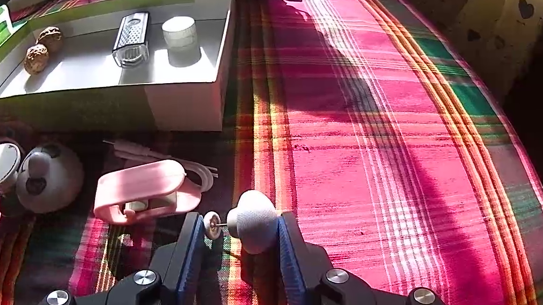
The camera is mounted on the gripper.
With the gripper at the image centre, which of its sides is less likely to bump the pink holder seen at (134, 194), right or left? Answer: Right.
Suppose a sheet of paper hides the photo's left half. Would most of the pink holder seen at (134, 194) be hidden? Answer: Yes.
